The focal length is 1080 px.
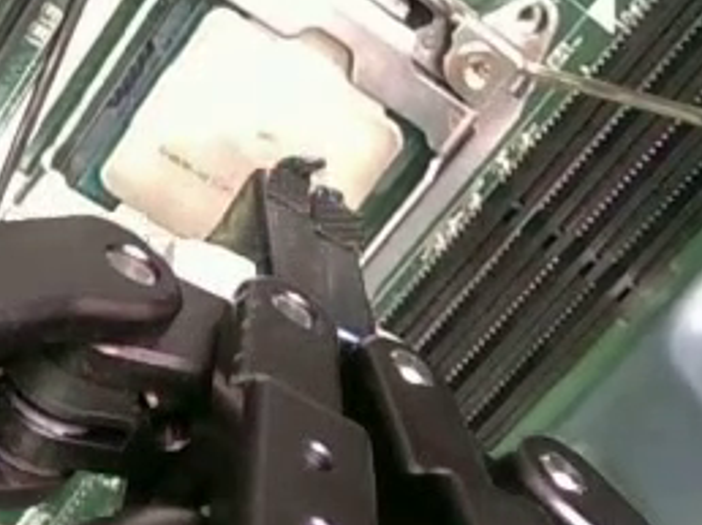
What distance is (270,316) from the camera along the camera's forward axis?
12.4 centimetres

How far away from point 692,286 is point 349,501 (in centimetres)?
14.9

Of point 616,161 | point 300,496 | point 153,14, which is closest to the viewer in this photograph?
point 300,496

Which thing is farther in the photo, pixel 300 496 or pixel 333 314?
pixel 333 314

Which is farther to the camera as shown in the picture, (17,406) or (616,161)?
(616,161)

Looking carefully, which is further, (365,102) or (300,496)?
(365,102)

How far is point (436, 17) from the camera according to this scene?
0.19 meters

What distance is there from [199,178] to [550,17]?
0.07 metres

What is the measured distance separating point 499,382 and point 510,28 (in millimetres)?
72

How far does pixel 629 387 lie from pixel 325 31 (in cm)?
9.8

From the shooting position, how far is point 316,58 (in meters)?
0.18

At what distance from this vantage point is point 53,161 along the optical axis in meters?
0.19

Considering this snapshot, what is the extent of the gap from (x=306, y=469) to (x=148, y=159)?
4.08 inches

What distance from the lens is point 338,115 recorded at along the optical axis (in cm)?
18.8

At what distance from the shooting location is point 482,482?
112 millimetres

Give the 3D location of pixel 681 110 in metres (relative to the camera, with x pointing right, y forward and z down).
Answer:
(0.045, 0.156, -0.021)

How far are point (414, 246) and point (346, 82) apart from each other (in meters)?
0.04

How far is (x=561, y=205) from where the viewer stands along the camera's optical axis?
208mm

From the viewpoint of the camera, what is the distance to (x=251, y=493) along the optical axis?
0.09m

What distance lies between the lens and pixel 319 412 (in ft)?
0.34

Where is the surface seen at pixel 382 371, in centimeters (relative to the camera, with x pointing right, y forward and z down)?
(0.3, 13.1, 1.3)

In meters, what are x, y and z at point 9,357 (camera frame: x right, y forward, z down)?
(-0.035, 0.106, 0.010)

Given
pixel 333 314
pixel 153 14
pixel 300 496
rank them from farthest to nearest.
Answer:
pixel 153 14
pixel 333 314
pixel 300 496
